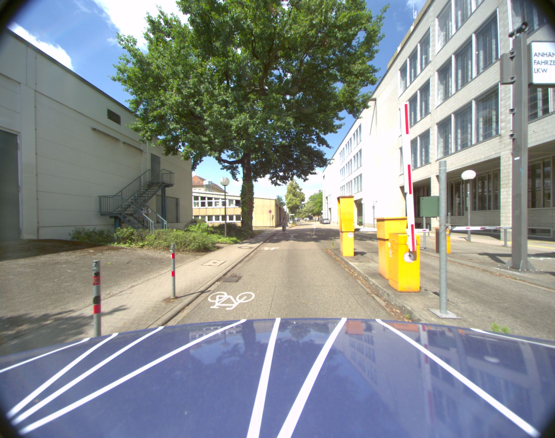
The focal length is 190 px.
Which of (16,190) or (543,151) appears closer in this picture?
(16,190)

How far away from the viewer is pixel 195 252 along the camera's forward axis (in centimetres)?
814

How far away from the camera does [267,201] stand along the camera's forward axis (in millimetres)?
32634

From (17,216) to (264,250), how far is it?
9.94 metres

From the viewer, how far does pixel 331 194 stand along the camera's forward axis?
59.1 metres

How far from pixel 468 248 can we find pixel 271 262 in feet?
30.3

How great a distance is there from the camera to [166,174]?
16.2 m

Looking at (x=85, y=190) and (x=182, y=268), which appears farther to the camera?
(x=85, y=190)

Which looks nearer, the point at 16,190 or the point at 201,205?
the point at 16,190

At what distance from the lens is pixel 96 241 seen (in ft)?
26.4

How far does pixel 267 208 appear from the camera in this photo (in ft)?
107

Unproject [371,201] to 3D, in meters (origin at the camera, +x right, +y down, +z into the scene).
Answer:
(13.79, -2.98, 28.94)

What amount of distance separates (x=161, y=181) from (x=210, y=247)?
10154 mm

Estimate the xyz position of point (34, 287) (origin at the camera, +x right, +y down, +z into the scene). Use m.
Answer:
(-5.09, 1.38, 4.06)

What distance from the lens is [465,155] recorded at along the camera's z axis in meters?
13.0

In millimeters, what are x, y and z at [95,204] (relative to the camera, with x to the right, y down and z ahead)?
(-9942, -910, 10585)

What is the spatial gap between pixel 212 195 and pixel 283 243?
2440cm

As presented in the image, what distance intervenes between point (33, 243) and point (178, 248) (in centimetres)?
578

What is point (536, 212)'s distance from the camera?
1135 centimetres

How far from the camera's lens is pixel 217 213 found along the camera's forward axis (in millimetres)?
33320

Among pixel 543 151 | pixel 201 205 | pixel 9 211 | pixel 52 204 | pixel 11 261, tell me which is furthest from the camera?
pixel 201 205

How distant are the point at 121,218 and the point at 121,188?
120 inches

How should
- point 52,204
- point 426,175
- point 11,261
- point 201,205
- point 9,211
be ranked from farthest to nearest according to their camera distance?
point 201,205 → point 426,175 → point 52,204 → point 9,211 → point 11,261
